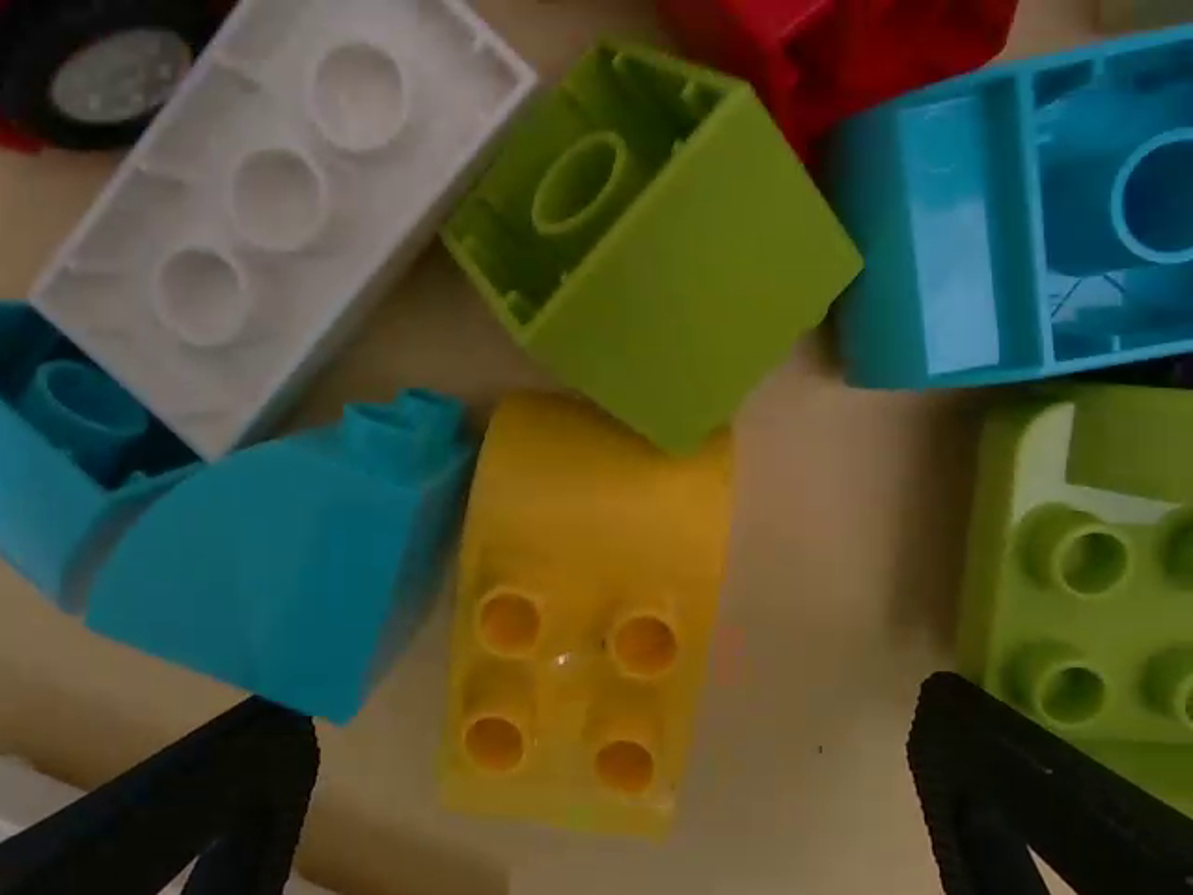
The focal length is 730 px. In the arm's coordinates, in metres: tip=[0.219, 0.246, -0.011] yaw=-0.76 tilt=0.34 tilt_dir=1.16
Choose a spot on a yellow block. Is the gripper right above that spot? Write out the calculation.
Yellow block: pixel (584, 597)
Going straight down, the gripper lands at: (616, 718)
Error right in the image ≈ -0.003 m
Error up in the image ≈ 0.018 m
Image right, in the arm's axes = (cos(yaw), sin(yaw)) = (cos(-0.76), sin(-0.76)) = (0.725, -0.689)
Image up, in the arm's axes = (-sin(yaw), cos(yaw)) = (0.689, 0.725)
Move = error right × image right + error up × image up = -0.003 × (0.725, -0.689) + 0.018 × (0.689, 0.725) = (0.010, 0.015) m
Goal = tip + move = (0.219, 0.246) + (0.010, 0.015) = (0.229, 0.261) m
Length of the move = √(0.010² + 0.015²) = 0.018 m
Lined up (within 0.02 m)? 0.018 < 0.02, so yes
